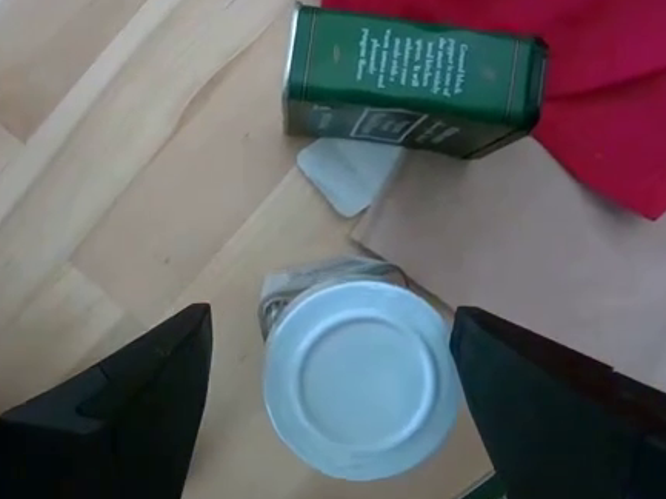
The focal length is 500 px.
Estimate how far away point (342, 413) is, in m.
0.11
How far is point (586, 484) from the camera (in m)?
0.07
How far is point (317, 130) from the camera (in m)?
0.20
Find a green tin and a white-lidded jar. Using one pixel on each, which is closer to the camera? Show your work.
Green tin: at (414, 82), depth ≈ 15.8 cm
White-lidded jar: at (360, 378), depth ≈ 10.6 cm
Comparison: 10.6 < 15.8
Closer: white-lidded jar
